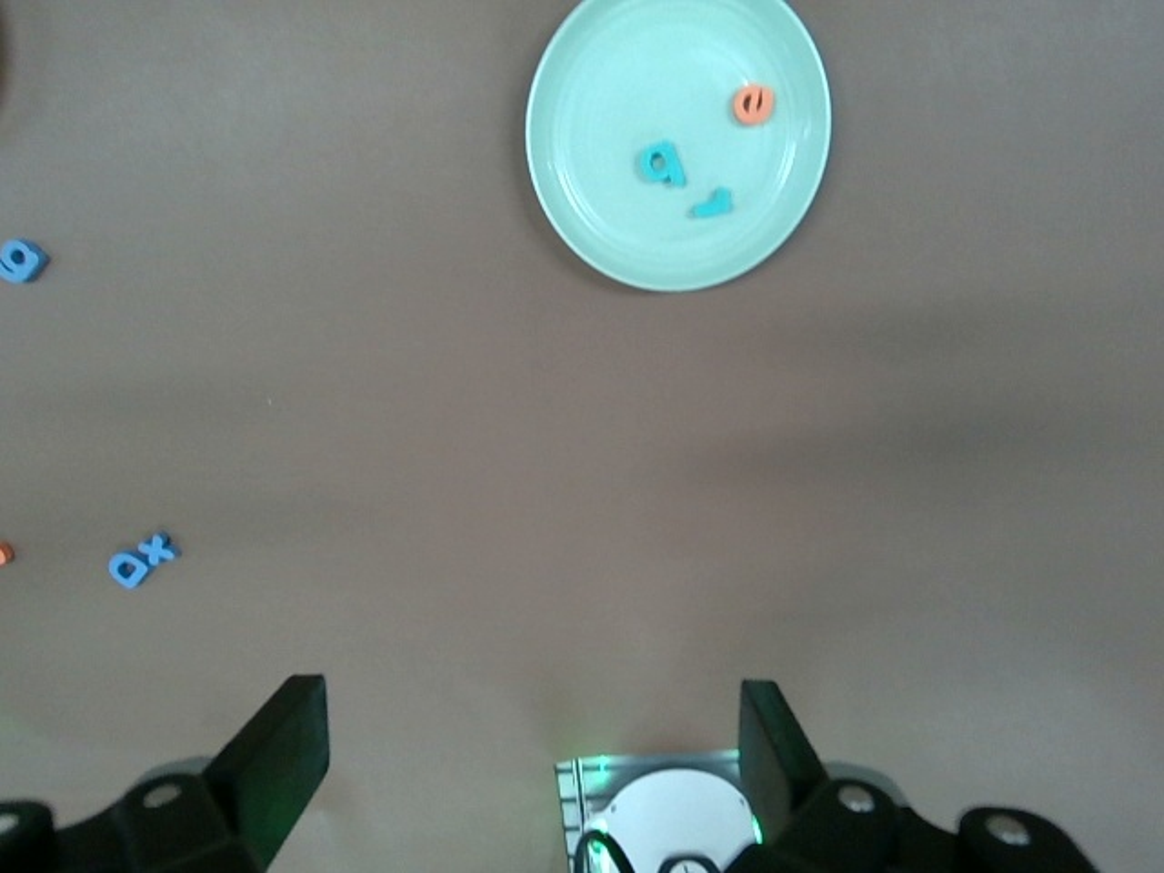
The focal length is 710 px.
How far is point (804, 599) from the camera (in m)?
0.608
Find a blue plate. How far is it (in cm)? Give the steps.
Position in the image: (637, 73)
Endpoints: (526, 145), (828, 145)
Size in the image = 828 - 526 = 302 px
True size ≈ 19.7 cm
Distance = focal length * true size / size in the image = 710 * 19.7 / 302 = 46.3 cm
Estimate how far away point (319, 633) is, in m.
0.631
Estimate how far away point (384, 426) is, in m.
0.558
